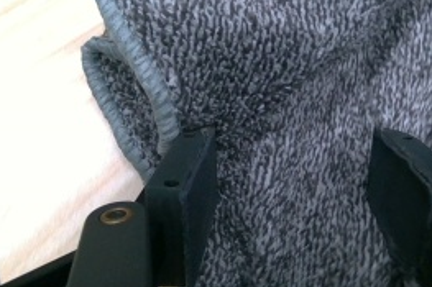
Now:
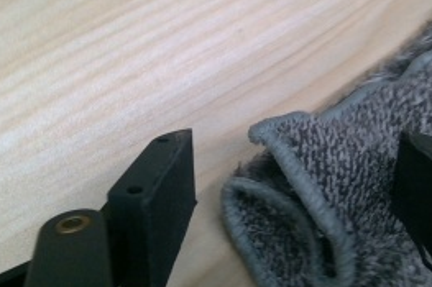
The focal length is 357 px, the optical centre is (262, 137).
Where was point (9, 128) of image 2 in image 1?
out of view
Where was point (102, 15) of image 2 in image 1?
out of view
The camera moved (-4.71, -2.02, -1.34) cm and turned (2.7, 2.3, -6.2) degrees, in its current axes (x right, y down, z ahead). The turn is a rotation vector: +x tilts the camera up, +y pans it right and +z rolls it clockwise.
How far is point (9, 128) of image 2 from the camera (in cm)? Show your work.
Match in image 1: out of view, so can't triangulate
Depth by eye: about 11.6 cm
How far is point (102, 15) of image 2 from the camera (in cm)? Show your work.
Match in image 1: out of view, so can't triangulate
Depth by eye: about 13.8 cm
